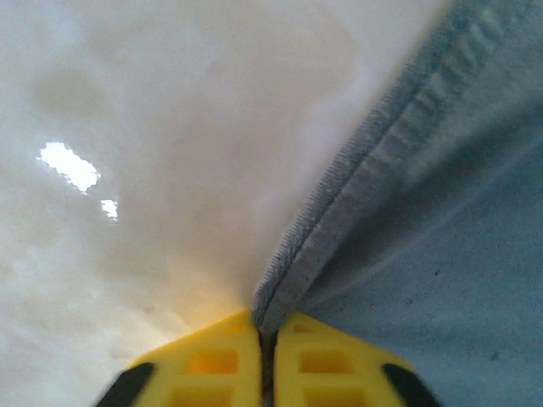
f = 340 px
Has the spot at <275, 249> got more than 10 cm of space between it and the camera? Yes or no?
No.
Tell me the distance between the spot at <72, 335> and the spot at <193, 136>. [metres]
About 0.063 m.
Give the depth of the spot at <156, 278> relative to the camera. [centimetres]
About 8.3 cm.
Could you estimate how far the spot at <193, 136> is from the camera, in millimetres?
About 71 mm.
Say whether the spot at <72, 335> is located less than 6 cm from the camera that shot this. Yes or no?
No.
